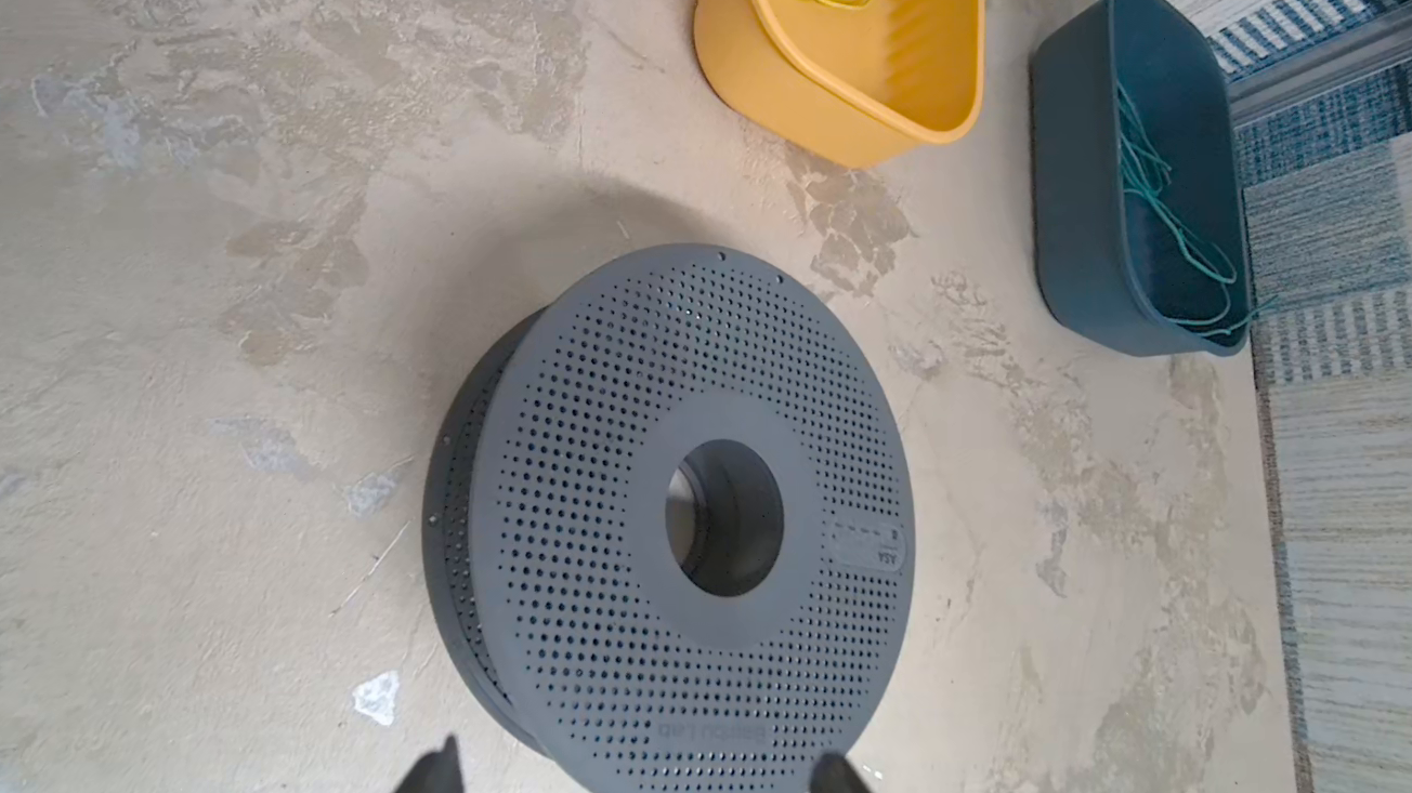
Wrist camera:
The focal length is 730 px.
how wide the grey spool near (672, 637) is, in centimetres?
about 20.7 cm

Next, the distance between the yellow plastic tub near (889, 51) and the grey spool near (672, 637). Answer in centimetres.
about 37.5 cm

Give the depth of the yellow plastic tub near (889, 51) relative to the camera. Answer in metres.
about 0.457 m

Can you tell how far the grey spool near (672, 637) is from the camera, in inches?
about 10.1 in

